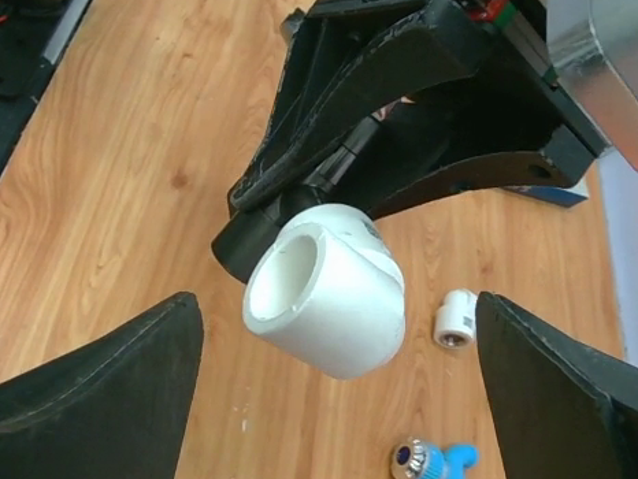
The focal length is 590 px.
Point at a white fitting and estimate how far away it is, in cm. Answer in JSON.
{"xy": [323, 289], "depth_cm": 16.0}
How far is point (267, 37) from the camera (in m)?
0.598
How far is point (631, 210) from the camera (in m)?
0.850
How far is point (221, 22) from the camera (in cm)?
57.0
